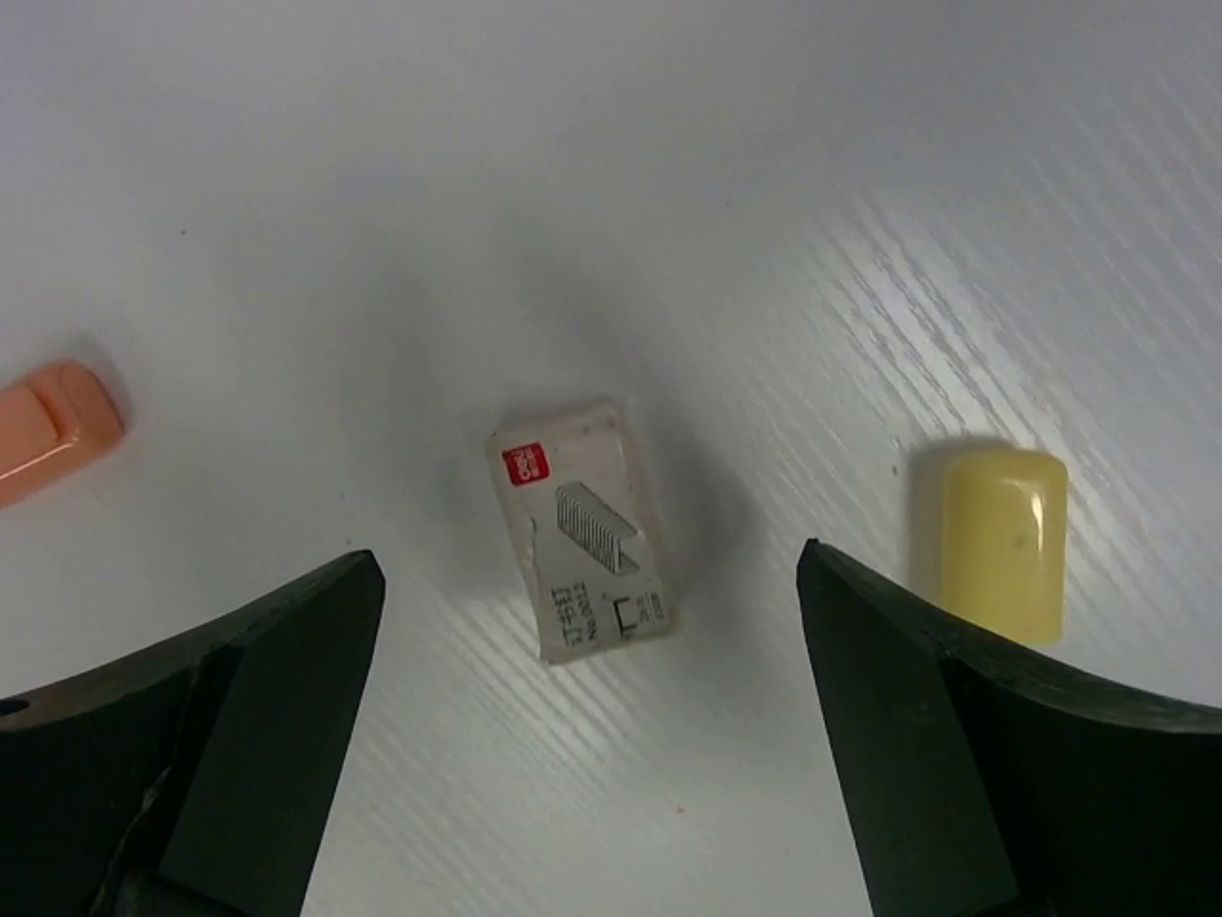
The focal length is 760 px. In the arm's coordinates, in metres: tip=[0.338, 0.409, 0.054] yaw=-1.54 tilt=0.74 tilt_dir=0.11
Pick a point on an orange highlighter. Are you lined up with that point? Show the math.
Orange highlighter: pixel (62, 421)
Where the gripper would land, going straight down: (593, 548)
Offset right in the image ≈ -0.119 m
Offset up in the image ≈ 0.029 m
Image right, in the arm's axes = (cos(yaw), sin(yaw)) = (cos(-1.54), sin(-1.54)) = (0.031, -1.000)
Image up, in the arm's axes = (-sin(yaw), cos(yaw)) = (1.000, 0.031)
Move = offset right * image right + offset up * image up = -0.119 * (0.031, -1.000) + 0.029 * (1.000, 0.031) = (0.025, 0.120) m
Target = tip + move = (0.338, 0.409) + (0.025, 0.120) = (0.363, 0.529) m
Length of the move = sqrt(0.025^2 + 0.120^2) = 0.123 m
Lined up (within 0.02 m)? 0.123 >= 0.02, so no
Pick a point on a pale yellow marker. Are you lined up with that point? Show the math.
Pale yellow marker: pixel (1003, 495)
Where the gripper would land, going straight down: (593, 548)
Offset right in the image ≈ 0.081 m
Offset up in the image ≈ 0.011 m
Image right, in the arm's axes = (cos(yaw), sin(yaw)) = (cos(-1.54), sin(-1.54)) = (0.031, -1.000)
Image up, in the arm's axes = (-sin(yaw), cos(yaw)) = (1.000, 0.031)
Move = offset right * image right + offset up * image up = 0.081 * (0.031, -1.000) + 0.011 * (1.000, 0.031) = (0.014, -0.081) m
Target = tip + move = (0.338, 0.409) + (0.014, -0.081) = (0.352, 0.328) m
Length of the move = sqrt(0.014^2 + (-0.081)^2) = 0.082 m
Lined up (within 0.02 m)? 0.082 >= 0.02, so no
